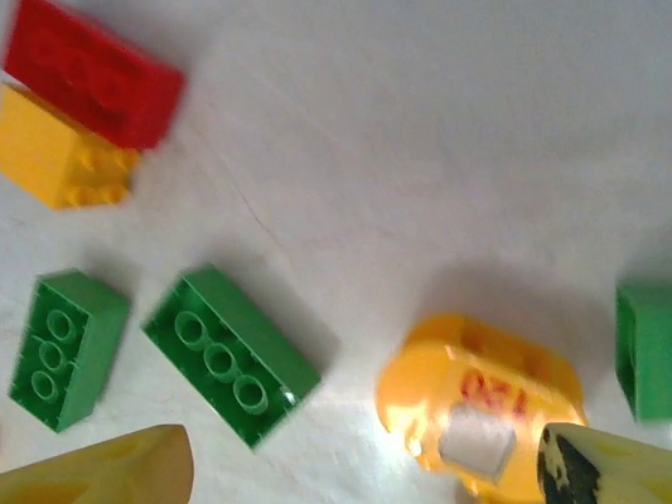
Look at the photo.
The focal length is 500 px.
How far away does the red lego at pixel 77,66 sit from the point where this was shot? No need to be exact. Say it as you would aloud.
Eighteen centimetres
The green brick at pixel 77,315 — how long is it? No need to be exact. Say it as you would aloud.
Seven centimetres
Give the true size of the red lego at pixel 77,66 along its longest axis. No need to be exact. Say it as you would aloud.
Six centimetres
I'm wondering whether the red lego at pixel 77,66 is less wide than 2 centimetres. Answer yes or no.
No
How far do you reckon the green brick at pixel 77,315 is from the yellow brick at pixel 40,149? No need to be exact. Say it as you would aloud.
Seven centimetres
